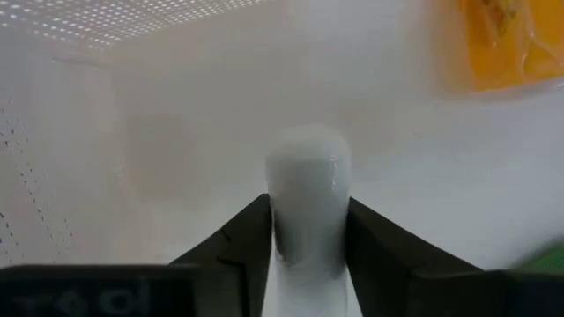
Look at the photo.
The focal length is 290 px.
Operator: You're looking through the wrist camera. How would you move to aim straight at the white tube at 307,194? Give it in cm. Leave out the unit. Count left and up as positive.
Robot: [0.3, 1.5]
